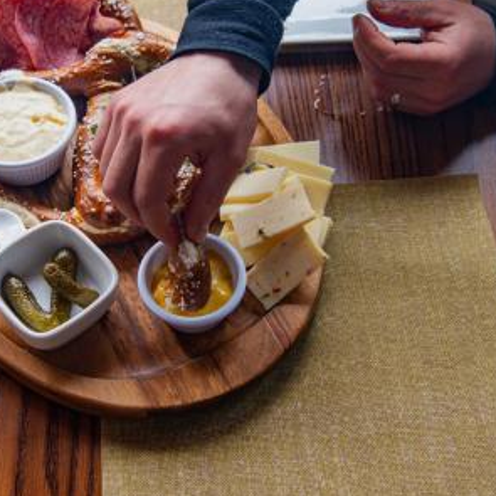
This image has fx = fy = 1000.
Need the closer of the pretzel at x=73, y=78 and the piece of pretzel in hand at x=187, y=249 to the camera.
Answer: the piece of pretzel in hand
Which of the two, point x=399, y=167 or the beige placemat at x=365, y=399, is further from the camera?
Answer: point x=399, y=167
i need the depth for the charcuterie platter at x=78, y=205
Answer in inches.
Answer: about 29.5 inches
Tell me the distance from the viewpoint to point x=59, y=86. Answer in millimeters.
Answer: about 797 millimeters
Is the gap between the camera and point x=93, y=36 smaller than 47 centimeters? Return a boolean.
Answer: false
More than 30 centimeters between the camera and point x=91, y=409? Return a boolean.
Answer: true
